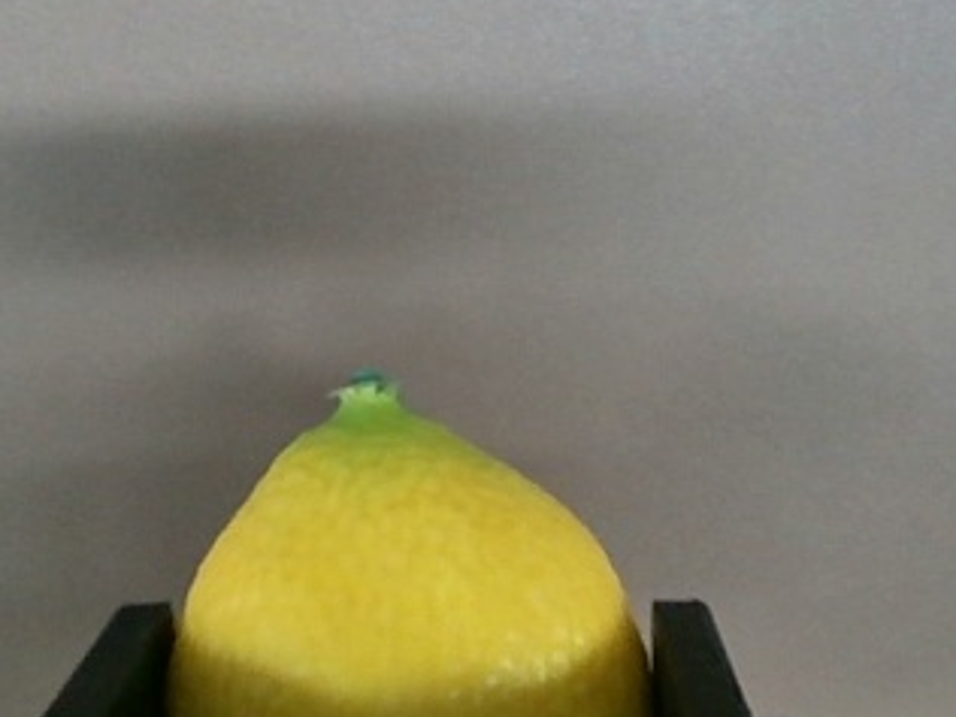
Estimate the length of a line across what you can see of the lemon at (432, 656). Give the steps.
Actual size ≈ 5.5 cm
Opposite edges: (173, 656), (642, 656)
Apparent size = 642 - 173 = 469 px
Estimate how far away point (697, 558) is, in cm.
22.4
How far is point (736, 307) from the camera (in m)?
0.216
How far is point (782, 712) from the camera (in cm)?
22.9
